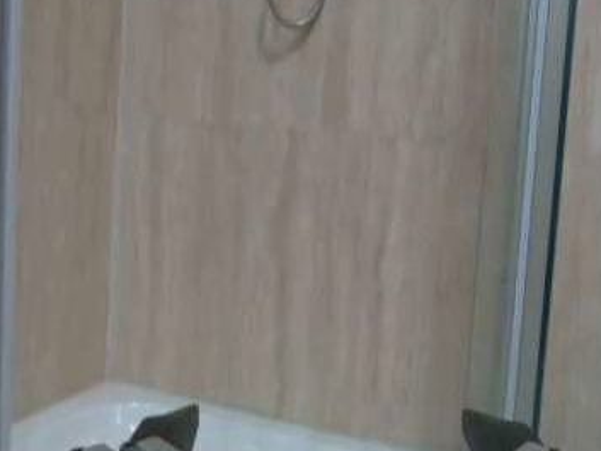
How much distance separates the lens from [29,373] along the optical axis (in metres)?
0.981

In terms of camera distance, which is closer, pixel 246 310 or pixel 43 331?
pixel 43 331

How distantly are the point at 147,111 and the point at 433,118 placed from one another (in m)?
0.600

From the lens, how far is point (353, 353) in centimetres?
107.9

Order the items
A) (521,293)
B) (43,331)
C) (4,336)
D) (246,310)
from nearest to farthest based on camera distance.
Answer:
1. (4,336)
2. (521,293)
3. (43,331)
4. (246,310)

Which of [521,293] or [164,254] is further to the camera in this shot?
[164,254]

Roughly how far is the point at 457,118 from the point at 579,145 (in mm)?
216

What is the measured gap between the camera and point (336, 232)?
1.090 metres

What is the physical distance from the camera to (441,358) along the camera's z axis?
1036mm

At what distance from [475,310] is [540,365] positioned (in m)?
0.396

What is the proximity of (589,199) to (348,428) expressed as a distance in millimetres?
548

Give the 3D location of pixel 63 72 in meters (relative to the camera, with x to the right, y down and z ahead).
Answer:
(-0.443, -0.215, 1.041)

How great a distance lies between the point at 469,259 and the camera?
1.031m

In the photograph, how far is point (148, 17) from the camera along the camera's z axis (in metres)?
1.191

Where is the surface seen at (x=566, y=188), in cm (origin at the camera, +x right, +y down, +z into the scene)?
(47.5, -5.0, 97.8)

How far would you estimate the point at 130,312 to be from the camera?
1207 millimetres

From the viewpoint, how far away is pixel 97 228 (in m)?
1.163

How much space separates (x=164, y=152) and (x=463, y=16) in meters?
0.640

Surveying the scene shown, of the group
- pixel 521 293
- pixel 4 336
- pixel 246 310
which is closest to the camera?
pixel 4 336

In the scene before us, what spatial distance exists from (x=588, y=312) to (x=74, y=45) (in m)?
1.024

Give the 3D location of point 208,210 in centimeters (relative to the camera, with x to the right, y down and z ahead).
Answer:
(-19.1, -2.3, 115.8)

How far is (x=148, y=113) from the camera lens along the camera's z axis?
1191 millimetres
